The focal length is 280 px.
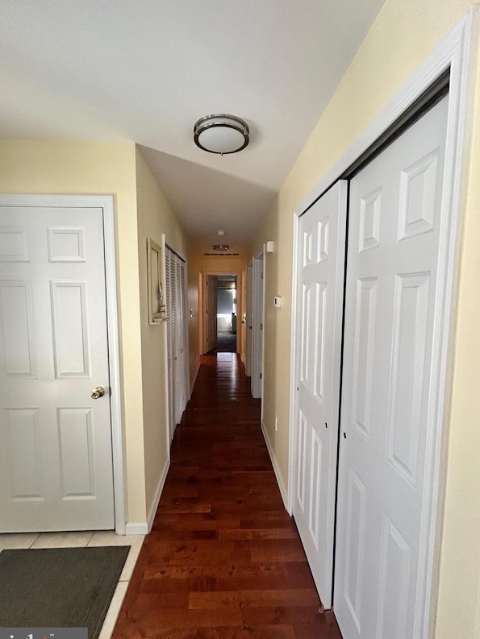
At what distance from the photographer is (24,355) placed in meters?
1.63

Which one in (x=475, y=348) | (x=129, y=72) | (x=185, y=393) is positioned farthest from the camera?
(x=185, y=393)

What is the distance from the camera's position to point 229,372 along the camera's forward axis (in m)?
5.51

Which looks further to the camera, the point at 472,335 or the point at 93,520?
the point at 93,520

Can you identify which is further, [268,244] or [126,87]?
[268,244]

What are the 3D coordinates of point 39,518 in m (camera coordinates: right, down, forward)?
(-1.25, 1.24, 1.71)

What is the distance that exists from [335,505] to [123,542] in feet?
4.32

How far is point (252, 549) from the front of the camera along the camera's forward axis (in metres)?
1.64

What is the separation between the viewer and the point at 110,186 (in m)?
1.59

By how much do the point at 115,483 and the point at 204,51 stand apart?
7.14 feet

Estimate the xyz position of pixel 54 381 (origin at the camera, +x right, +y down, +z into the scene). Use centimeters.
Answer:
(-112, 37, 165)

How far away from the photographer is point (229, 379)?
5083 millimetres

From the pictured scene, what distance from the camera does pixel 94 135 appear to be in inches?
59.0

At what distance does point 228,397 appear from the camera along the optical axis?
4.17 metres

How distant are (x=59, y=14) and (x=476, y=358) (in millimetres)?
1444

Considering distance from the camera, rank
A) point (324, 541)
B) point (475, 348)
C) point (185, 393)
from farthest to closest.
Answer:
1. point (185, 393)
2. point (324, 541)
3. point (475, 348)

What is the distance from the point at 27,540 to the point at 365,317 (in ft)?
7.59

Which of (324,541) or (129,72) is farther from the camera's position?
(324,541)

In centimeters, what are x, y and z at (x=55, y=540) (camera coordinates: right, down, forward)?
(-113, 135, 168)

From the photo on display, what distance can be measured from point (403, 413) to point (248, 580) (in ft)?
4.43

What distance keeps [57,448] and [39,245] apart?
1225mm

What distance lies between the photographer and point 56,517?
5.63ft

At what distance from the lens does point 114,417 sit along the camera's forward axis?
66.2 inches
